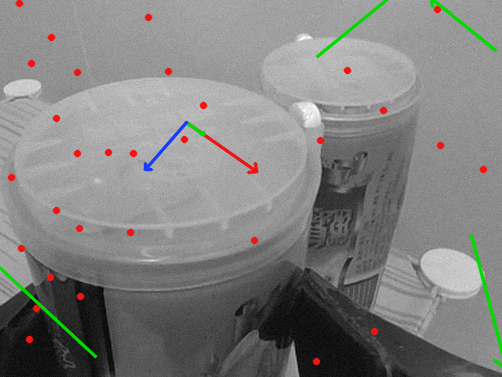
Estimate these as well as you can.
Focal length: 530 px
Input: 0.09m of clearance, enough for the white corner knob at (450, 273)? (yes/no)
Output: Yes
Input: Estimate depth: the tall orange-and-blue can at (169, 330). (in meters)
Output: Approx. 0.101m
